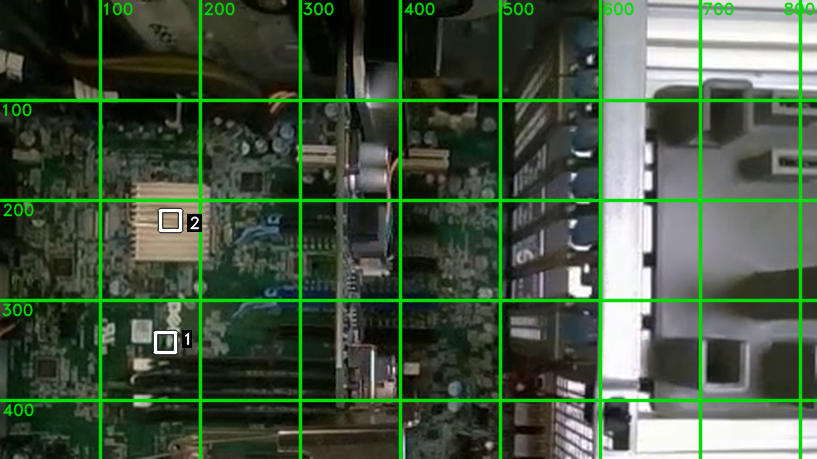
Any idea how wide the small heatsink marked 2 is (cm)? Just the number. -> 4.5
